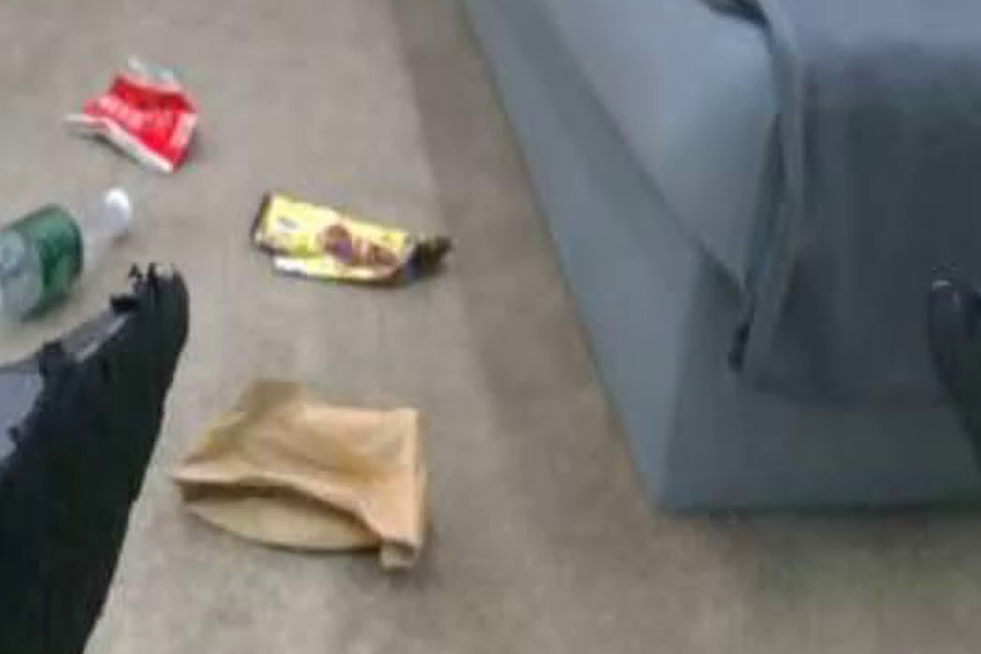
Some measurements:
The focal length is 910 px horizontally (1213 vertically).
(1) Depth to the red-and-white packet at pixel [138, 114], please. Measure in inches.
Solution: About 43.2 in from the camera.
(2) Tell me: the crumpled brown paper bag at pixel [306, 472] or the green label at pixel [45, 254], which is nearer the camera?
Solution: Should be the crumpled brown paper bag.
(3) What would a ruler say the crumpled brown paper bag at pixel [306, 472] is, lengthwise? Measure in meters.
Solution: Roughly 0.177 m at its longest.
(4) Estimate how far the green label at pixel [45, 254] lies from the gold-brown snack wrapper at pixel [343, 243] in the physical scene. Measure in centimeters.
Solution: Straight line: 27.8 cm.
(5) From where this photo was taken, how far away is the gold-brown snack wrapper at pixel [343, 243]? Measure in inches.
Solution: I'd say 36.6 in.
